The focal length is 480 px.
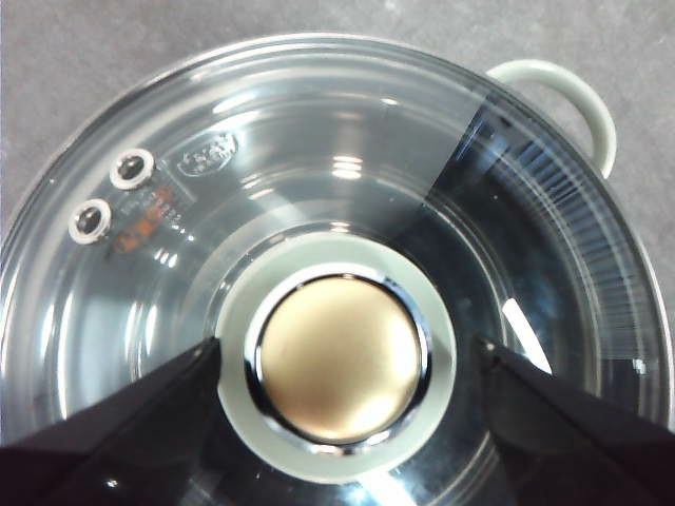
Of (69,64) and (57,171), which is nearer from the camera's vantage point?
(57,171)

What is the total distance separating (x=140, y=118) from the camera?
0.175m

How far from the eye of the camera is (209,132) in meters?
0.188

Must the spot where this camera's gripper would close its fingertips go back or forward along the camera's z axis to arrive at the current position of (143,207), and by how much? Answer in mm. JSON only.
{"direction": "forward", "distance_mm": 62}

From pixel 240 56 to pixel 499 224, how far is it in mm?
124

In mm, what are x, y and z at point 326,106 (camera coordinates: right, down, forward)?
(-8, -60, 194)

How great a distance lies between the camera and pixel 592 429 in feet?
0.267

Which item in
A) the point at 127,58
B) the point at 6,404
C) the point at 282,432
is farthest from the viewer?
the point at 127,58

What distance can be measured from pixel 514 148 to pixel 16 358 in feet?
0.654

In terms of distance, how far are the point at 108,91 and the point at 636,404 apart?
1.150 ft

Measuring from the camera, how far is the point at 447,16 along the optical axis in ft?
1.153

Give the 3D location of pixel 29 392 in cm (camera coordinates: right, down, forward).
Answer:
(-11.0, 4.9, 16.7)

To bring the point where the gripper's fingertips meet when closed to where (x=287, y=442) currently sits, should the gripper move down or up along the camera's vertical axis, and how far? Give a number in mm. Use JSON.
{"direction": "down", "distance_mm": 18}

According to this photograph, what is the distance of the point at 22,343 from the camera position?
167 millimetres

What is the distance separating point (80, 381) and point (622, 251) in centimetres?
20.6

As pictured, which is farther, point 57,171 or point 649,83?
point 649,83

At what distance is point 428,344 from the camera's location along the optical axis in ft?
0.400

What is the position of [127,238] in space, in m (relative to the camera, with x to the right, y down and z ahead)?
(-0.083, -0.006, 0.184)

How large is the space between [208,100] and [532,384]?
15.0cm

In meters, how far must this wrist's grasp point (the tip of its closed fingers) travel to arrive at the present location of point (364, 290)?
0.021

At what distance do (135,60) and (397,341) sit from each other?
1.012 feet

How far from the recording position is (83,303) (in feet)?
0.585

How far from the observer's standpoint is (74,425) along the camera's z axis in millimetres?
85

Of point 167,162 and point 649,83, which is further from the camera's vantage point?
point 649,83

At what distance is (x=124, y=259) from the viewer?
0.185 m

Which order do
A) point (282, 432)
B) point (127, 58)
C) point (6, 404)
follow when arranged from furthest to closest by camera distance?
1. point (127, 58)
2. point (6, 404)
3. point (282, 432)

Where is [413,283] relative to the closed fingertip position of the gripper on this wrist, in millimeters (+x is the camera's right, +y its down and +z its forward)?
(18, -22, 7)
